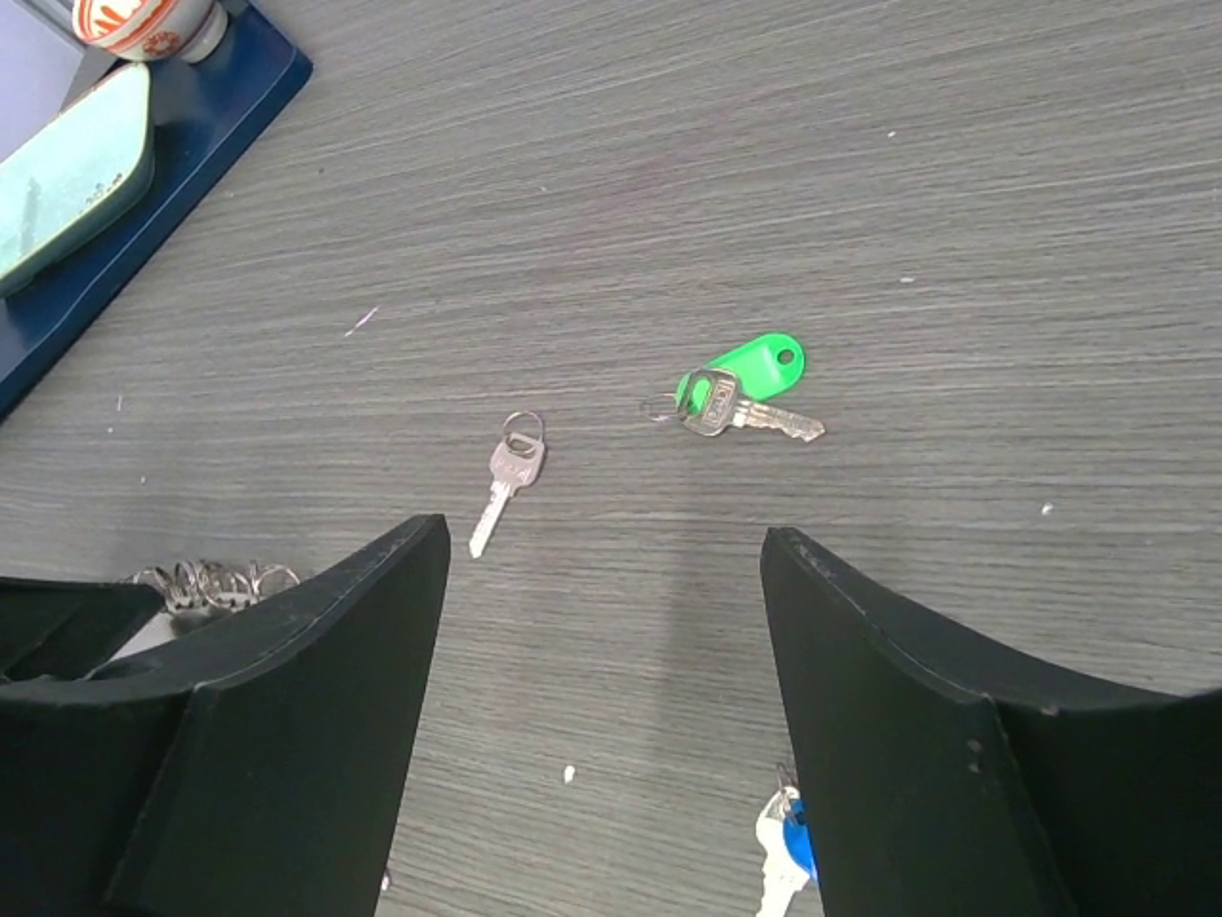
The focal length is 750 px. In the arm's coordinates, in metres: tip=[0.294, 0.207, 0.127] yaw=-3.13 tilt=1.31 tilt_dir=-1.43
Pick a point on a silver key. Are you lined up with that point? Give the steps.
Silver key: at (728, 409)
Going straight down, the gripper lands at: (755, 636)
Gap right in the picture ≈ -0.003 m
Gap up in the picture ≈ 0.079 m
Picture right, in the arm's axes = (cos(yaw), sin(yaw)) = (cos(-3.13), sin(-3.13)) = (-1.000, -0.012)
Picture up, in the arm's axes = (-sin(yaw), cos(yaw)) = (0.012, -1.000)
Move = gap right × picture right + gap up × picture up = -0.003 × (-1.000, -0.012) + 0.079 × (0.012, -1.000) = (0.004, -0.079) m
Target = tip + move = (0.294, 0.207) + (0.004, -0.079) = (0.298, 0.128) m
Length of the move = √(0.004² + (-0.079)²) = 0.079 m
Lined up (within 0.02 m)? 0.079 ≥ 0.02, so no
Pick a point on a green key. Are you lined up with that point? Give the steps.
Green key: at (770, 363)
Going straight down, the gripper lands at: (755, 636)
Gap right in the picture ≈ 0.013 m
Gap up in the picture ≈ 0.094 m
Picture right, in the arm's axes = (cos(yaw), sin(yaw)) = (cos(-3.13), sin(-3.13)) = (-1.000, -0.012)
Picture up, in the arm's axes = (-sin(yaw), cos(yaw)) = (0.012, -1.000)
Move = gap right × picture right + gap up × picture up = 0.013 × (-1.000, -0.012) + 0.094 × (0.012, -1.000) = (-0.012, -0.094) m
Target = tip + move = (0.294, 0.207) + (-0.012, -0.094) = (0.282, 0.113) m
Length of the move = √((-0.012)² + (-0.094)²) = 0.095 m
Lined up (within 0.02 m)? 0.095 ≥ 0.02, so no
